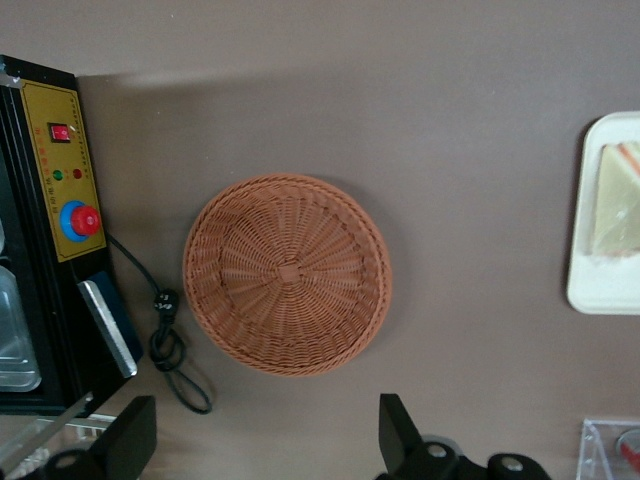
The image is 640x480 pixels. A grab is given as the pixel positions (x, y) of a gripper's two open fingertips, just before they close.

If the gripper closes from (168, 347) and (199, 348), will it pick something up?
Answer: No

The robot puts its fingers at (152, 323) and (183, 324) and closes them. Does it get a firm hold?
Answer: Yes

